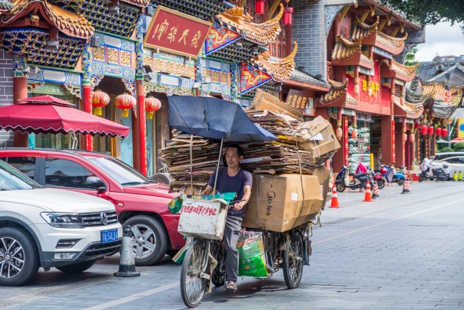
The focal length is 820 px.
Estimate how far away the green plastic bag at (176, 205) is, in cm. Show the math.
Endpoints: (175, 196), (175, 213)
Actual size ≈ 19.3 cm
Size in the image = 213 − 196 = 17 px
Distance from the camera = focal length × actual size / size in the image = 820 × 19.3 / 17 = 930.9 cm
